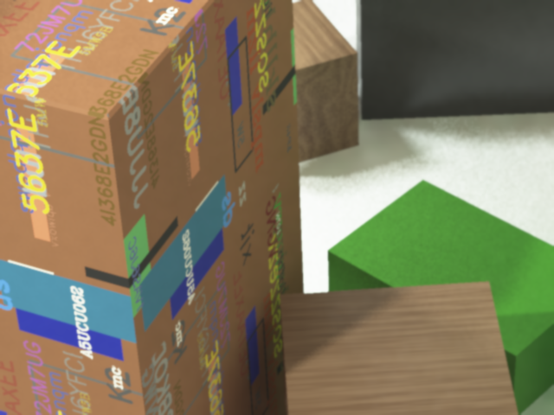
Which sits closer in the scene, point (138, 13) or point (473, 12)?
point (138, 13)

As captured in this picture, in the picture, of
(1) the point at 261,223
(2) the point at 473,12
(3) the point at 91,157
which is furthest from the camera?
(2) the point at 473,12

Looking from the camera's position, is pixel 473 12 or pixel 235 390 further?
pixel 473 12

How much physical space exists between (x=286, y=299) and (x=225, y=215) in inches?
1.96

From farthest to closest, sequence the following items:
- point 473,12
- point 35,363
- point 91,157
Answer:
point 473,12 > point 35,363 > point 91,157

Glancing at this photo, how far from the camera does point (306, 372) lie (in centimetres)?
46.0

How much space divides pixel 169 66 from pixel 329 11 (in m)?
0.322

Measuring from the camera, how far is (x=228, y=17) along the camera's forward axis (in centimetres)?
41.4

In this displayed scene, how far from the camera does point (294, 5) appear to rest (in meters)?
0.634

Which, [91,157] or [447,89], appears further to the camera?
[447,89]

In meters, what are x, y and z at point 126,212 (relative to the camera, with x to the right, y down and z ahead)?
(-0.033, 0.001, 0.388)

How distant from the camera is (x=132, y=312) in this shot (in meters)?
0.403

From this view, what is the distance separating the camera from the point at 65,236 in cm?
39.7

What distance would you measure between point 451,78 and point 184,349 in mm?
231

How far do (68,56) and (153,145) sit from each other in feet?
0.090

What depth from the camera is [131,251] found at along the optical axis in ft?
1.295

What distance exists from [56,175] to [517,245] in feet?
0.662

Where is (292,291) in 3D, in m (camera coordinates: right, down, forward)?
(0.004, 0.024, 0.502)

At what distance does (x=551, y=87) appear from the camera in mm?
638

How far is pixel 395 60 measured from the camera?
63.0cm

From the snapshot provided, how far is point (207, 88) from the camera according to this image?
41.2 centimetres

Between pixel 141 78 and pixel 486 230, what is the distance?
19.9cm

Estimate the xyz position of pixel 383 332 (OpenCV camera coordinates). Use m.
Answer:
(0.029, 0.034, 0.471)
